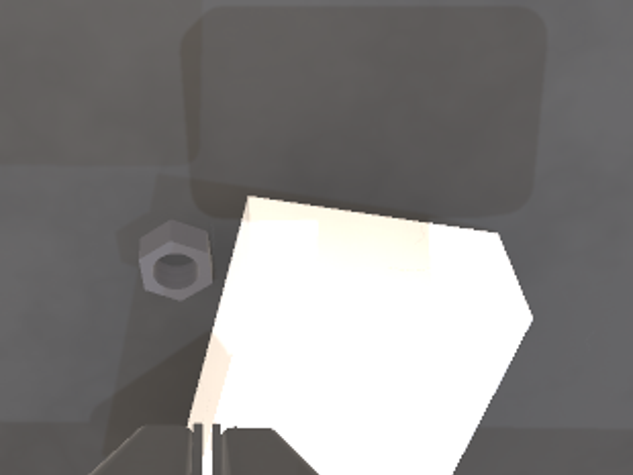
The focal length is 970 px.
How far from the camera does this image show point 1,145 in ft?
0.547

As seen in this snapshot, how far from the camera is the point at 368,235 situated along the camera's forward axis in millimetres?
178

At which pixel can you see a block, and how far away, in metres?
[360,351], 0.171 metres

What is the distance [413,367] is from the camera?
0.175m

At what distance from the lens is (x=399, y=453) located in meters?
0.189

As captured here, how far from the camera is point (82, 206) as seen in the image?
17.7 centimetres

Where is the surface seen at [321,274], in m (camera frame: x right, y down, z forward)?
(0.001, 0.006, 0.165)

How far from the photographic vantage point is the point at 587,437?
0.230 m

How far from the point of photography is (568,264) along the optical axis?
0.197 m

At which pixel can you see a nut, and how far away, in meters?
(170, 274), 0.185 meters

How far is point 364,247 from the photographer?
0.175m
